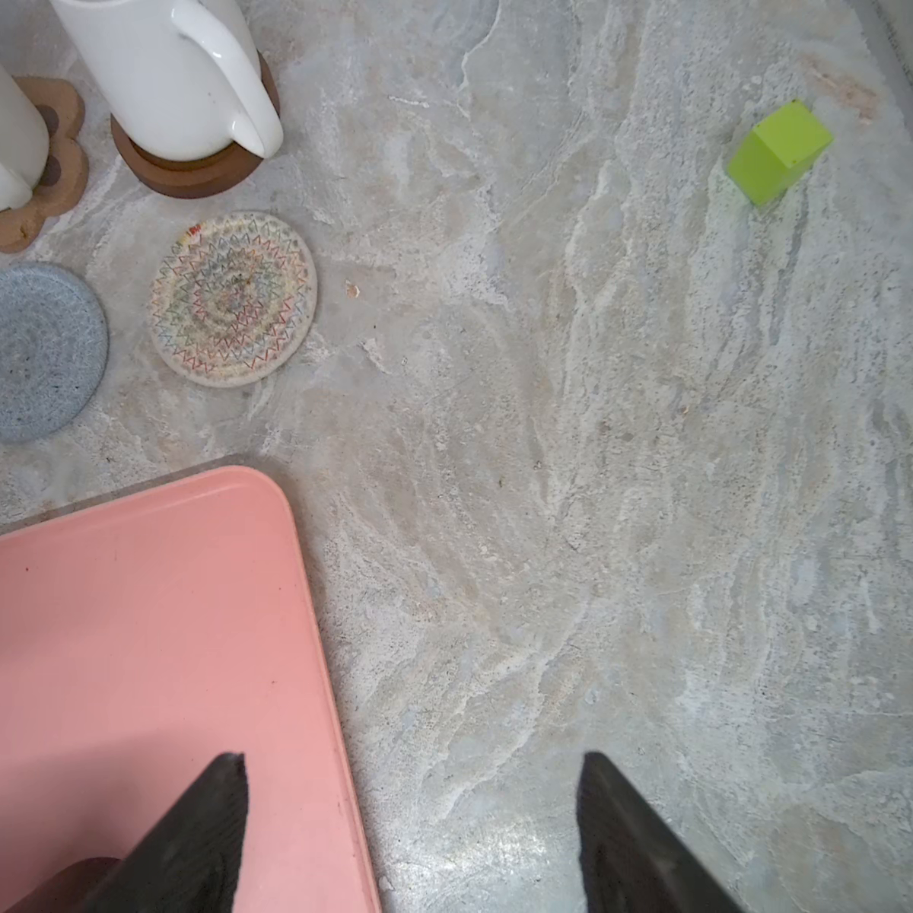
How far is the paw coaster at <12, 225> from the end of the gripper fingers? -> About 40.5cm
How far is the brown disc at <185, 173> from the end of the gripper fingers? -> About 35.5cm
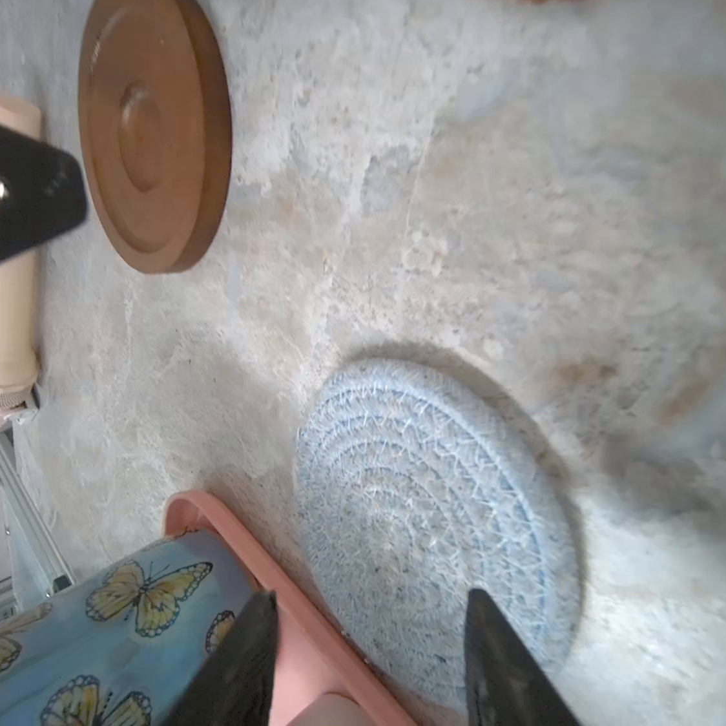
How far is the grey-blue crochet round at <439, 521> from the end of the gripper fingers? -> About 4.8cm
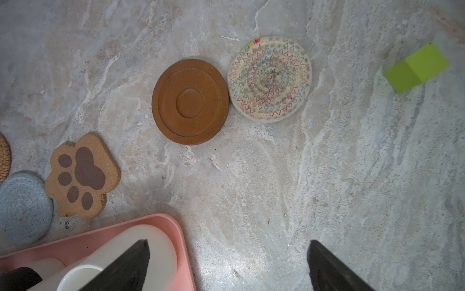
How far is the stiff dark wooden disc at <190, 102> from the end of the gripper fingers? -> About 18.7cm
